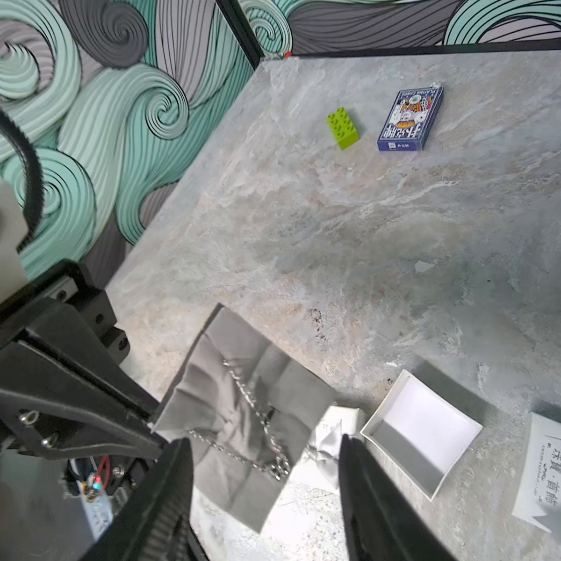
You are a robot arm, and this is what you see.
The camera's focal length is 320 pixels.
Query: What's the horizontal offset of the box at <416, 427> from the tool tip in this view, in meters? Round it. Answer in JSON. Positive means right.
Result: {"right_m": 0.15}
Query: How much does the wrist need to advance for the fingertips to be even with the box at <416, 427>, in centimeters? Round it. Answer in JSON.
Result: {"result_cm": 15}
